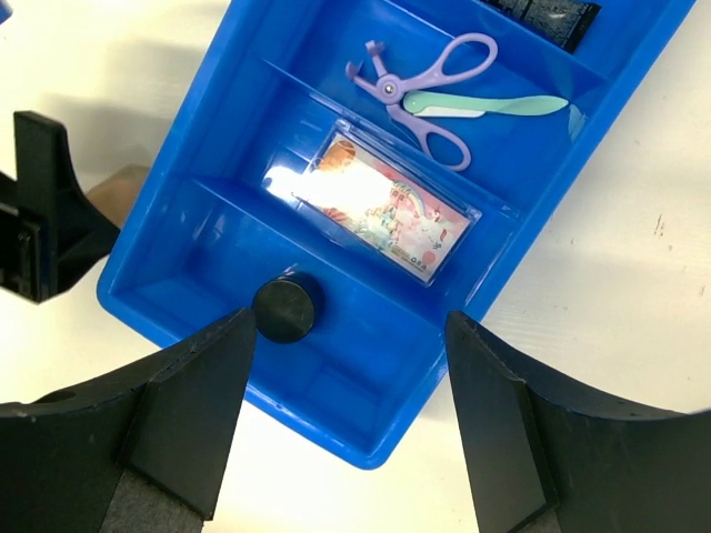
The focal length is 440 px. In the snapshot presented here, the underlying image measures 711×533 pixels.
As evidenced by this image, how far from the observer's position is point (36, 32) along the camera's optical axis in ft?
1.062

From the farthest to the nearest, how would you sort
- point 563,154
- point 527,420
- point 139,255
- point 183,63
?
point 183,63 → point 139,255 → point 563,154 → point 527,420

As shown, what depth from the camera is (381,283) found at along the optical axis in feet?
0.912

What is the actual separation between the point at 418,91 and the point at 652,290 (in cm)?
21.0

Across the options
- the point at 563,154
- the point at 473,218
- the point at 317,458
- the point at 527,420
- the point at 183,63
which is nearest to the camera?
the point at 527,420

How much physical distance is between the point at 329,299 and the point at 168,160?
14.3 cm

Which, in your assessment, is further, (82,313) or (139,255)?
(82,313)

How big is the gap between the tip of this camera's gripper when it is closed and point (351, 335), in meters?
0.177

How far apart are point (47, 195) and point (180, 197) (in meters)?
0.067

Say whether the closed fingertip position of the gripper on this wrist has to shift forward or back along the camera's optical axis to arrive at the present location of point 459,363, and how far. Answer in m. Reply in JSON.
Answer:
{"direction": "back", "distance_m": 0.023}

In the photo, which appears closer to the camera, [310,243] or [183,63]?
[310,243]

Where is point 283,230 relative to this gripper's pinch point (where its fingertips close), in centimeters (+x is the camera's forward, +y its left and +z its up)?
(12.0, 4.4, 3.9)

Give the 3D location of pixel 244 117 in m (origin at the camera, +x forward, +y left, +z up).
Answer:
(0.283, 0.078, 0.095)

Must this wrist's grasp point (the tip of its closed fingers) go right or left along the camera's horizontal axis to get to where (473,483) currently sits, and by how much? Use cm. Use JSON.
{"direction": "right", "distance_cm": 3.3}

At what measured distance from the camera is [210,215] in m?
0.315

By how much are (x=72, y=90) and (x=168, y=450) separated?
13.63 inches

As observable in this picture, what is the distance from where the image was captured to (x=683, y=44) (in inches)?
10.79

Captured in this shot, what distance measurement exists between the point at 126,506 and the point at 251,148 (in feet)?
0.893

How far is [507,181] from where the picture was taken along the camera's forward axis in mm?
293

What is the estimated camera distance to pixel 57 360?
1.189 ft

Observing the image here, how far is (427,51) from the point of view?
289 mm

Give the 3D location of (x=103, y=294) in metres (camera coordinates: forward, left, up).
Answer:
(0.254, 0.154, -0.019)

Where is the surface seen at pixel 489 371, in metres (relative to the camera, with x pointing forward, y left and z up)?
(0.095, -0.027, -0.024)

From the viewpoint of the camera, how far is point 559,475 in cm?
6.2

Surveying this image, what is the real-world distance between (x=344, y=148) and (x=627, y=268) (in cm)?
21.0

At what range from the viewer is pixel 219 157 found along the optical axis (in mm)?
281

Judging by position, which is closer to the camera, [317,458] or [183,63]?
[183,63]
